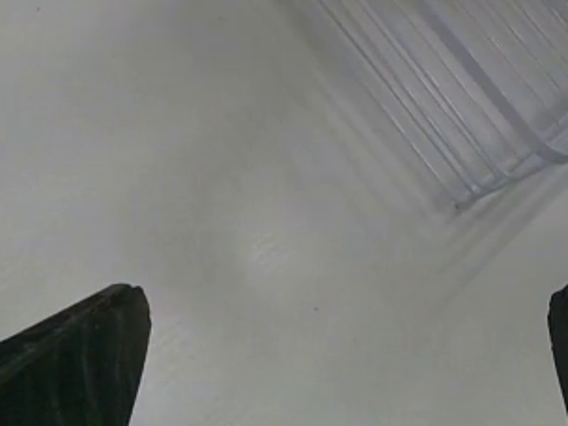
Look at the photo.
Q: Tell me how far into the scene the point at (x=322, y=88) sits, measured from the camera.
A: approximately 48.6cm
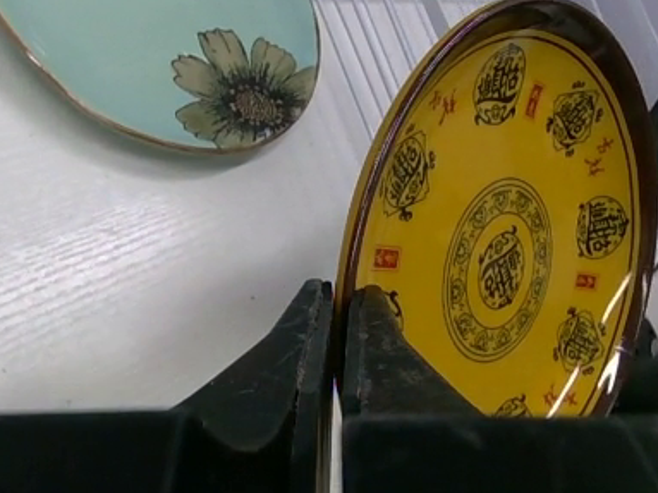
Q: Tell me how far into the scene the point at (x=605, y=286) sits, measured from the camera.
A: approximately 23.1cm
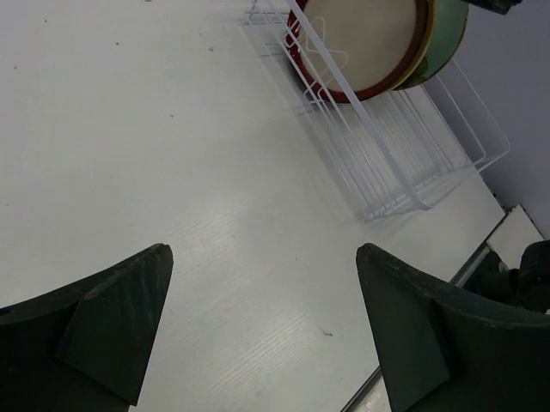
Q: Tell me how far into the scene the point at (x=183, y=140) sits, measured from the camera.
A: approximately 39.4cm
